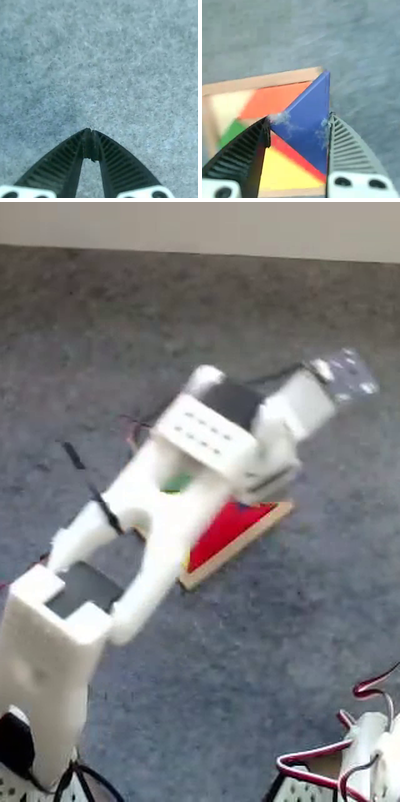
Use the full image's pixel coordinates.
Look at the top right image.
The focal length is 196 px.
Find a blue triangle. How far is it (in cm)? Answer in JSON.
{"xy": [306, 113], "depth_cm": 12.1}
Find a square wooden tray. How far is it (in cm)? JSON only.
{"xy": [253, 81], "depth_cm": 17.3}
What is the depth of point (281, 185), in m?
0.192
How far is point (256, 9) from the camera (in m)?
0.167
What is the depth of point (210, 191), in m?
0.071
